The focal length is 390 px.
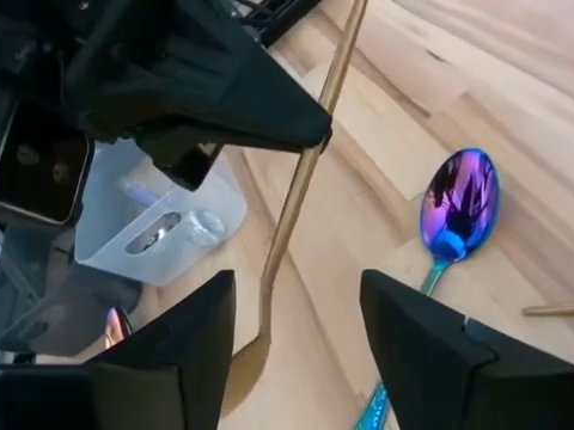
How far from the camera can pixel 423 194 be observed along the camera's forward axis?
0.27 m

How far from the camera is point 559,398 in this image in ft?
0.15

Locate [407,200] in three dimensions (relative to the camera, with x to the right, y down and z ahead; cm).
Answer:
(8.4, -1.0, 27.5)

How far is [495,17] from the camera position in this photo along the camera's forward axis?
0.31 meters

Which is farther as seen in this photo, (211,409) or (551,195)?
(551,195)

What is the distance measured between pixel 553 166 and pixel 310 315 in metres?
0.17

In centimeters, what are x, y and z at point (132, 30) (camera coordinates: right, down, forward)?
(-5.2, -6.2, 12.7)

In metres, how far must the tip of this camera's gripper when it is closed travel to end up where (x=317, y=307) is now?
0.17

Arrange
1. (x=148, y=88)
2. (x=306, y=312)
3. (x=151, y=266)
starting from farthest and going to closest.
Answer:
1. (x=151, y=266)
2. (x=306, y=312)
3. (x=148, y=88)

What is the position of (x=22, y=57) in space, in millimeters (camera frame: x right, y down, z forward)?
(-93, -55, 130)

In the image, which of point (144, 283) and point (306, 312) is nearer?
point (306, 312)

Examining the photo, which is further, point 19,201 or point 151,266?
point 151,266

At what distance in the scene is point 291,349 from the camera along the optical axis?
26.6 centimetres

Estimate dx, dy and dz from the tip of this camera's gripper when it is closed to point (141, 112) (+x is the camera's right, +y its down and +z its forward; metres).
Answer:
(-0.058, -0.056, 0.029)

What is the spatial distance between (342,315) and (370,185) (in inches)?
3.98

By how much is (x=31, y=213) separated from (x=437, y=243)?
0.684 feet

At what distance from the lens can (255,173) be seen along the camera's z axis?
0.38 m

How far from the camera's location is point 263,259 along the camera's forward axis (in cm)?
31.9

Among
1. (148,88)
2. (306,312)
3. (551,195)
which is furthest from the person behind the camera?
(306,312)

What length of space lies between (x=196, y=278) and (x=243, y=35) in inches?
10.05

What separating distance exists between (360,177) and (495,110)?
102mm

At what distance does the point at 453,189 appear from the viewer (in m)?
0.23

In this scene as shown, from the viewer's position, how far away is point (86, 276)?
1.082 ft

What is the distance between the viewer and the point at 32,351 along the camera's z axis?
359 mm

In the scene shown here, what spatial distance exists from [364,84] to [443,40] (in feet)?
0.24

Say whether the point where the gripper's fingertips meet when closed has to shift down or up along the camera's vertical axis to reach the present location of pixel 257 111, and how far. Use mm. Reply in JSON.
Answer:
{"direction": "up", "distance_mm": 55}

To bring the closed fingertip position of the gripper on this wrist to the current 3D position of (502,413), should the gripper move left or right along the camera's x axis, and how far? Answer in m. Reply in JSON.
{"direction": "right", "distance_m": 0.025}
